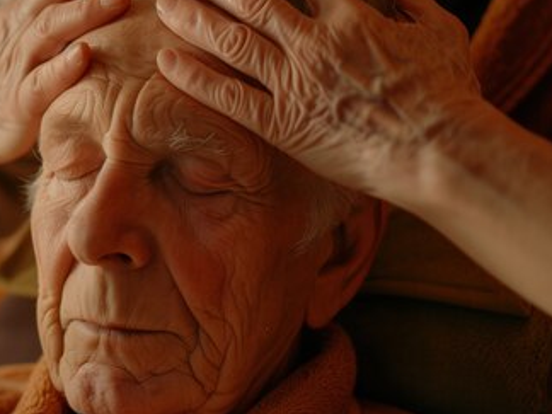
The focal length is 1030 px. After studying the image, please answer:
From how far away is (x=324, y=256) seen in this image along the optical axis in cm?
109

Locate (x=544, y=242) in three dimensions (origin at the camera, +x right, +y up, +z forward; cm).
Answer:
(21, -3, 83)

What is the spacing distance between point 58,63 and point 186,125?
15 cm

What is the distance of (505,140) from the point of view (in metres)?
0.85

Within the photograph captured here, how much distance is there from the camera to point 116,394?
3.15 feet

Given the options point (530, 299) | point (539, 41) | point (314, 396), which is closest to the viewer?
point (530, 299)

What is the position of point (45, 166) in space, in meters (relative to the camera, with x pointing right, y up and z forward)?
(-0.24, 0.04, 1.04)

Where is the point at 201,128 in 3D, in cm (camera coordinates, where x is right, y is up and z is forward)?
(-7, 7, 95)

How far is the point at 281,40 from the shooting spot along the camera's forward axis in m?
0.89

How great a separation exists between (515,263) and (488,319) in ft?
1.03

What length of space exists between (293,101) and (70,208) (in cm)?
26

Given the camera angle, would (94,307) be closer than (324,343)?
Yes

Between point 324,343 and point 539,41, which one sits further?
point 539,41

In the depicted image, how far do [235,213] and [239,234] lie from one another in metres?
0.02

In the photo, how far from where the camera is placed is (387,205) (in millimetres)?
1157

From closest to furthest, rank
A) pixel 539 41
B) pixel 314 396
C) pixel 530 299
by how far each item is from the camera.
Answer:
pixel 530 299, pixel 314 396, pixel 539 41

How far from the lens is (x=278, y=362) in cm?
109

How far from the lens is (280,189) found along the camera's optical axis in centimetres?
101

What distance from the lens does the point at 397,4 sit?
3.42 ft

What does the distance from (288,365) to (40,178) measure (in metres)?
0.34

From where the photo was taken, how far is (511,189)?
0.84 meters

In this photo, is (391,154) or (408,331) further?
(408,331)

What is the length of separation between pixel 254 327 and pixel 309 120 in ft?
0.75
